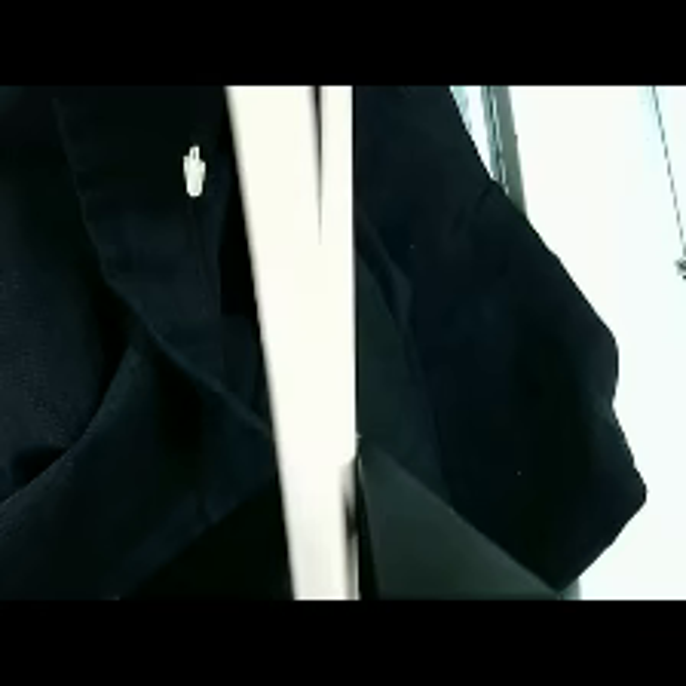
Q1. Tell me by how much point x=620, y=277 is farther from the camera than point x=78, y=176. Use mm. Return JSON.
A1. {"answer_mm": 101}

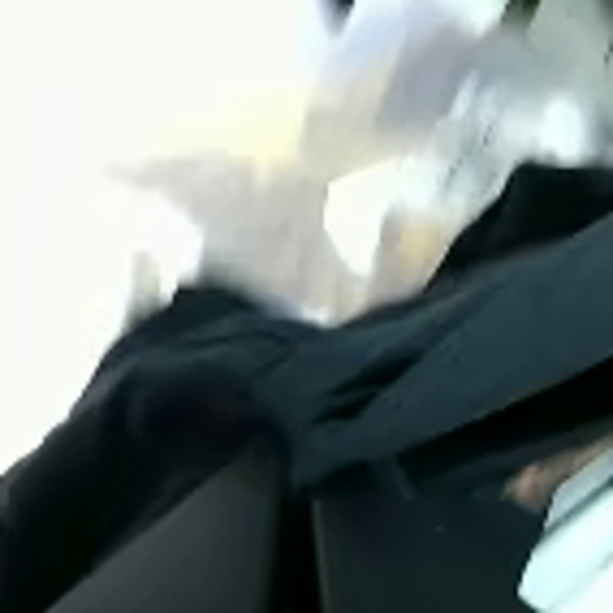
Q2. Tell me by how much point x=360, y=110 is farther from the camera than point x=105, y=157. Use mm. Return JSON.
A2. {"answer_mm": 138}

